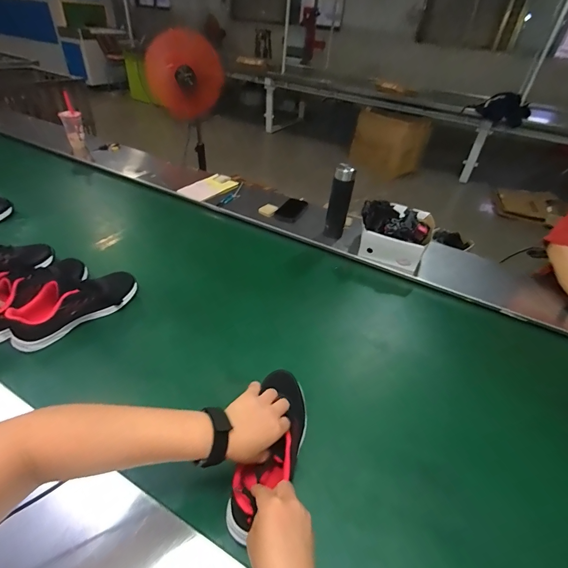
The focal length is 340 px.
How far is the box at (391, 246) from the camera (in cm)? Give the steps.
Edge pixels: (361, 216), (432, 236)
Actual size across the view ≈ 23.0 cm
Size in the image = √((432 − 361)² + (236 − 216)²) = 74 px
Depth = focal length × actual size / size in the image = 340 × 23.0 / 74 = 105.7 cm
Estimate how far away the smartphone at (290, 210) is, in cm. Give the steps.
Edge pixels: (299, 199), (281, 221)
Actual size across the view ≈ 10.4 cm
Size in the image = √((299 − 281)² + (221 − 199)²) = 28 px
Depth = focal length × actual size / size in the image = 340 × 10.4 / 28 = 126.3 cm
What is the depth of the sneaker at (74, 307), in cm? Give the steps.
Edge pixels: (5, 339), (131, 274)
Actual size across the view ≈ 31.5 cm
Size in the image = √((131 − 5)² + (339 − 274)²) = 142 px
Depth = focal length × actual size / size in the image = 340 × 31.5 / 142 = 75.4 cm
